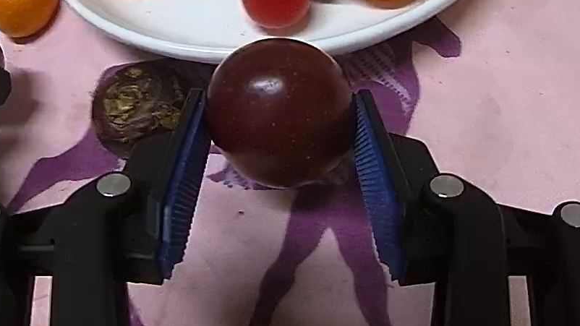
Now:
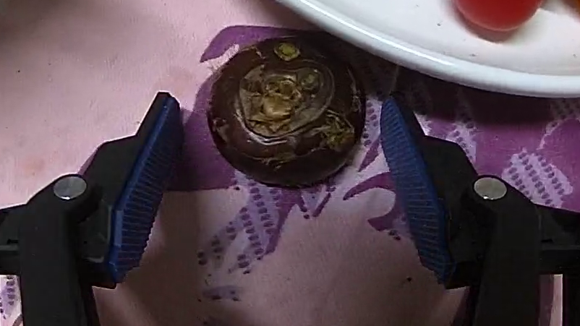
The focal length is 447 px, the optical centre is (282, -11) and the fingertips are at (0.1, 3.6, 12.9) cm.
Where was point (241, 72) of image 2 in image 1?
[104, 90]
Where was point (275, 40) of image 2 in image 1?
[127, 68]
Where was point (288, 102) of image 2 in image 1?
[132, 100]
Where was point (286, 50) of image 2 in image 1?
[133, 72]
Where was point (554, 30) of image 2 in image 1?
[340, 16]
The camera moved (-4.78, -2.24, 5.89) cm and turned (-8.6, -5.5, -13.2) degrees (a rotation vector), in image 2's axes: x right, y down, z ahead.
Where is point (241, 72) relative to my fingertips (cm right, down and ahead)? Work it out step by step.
Match in image 1: (104, 90)
Lens distortion: too large to triangulate
Depth by eye ≈ 11.5 cm
Right of the camera = (x - centre x) * depth / focal length = (241 - 282) * 11.5 / 447 = -1.1 cm
Down from the camera = (y - centre y) * depth / focal length = (72 - (-11)) * 11.5 / 447 = 2.1 cm
From the fingertips = (right, down, depth) - fingertips = (-1.1, 2.1, 11.5) - (0.1, 3.6, 12.9) = (-1.2, -1.5, -1.4) cm
Would the fingertips close on that exact spot? maybe
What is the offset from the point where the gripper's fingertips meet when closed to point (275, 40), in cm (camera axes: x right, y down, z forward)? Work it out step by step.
Match in image 1: (127, 68)
Lens distortion: too large to triangulate
Depth by eye ≈ 12.4 cm
Right of the camera = (x - centre x) * depth / focal length = (275 - 282) * 12.4 / 447 = -0.2 cm
Down from the camera = (y - centre y) * depth / focal length = (40 - (-11)) * 12.4 / 447 = 1.4 cm
From the fingertips = (right, down, depth) - fingertips = (-0.2, 1.4, 12.4) - (0.1, 3.6, 12.9) = (-0.3, -2.2, -0.5) cm
Would the fingertips close on that exact spot? no
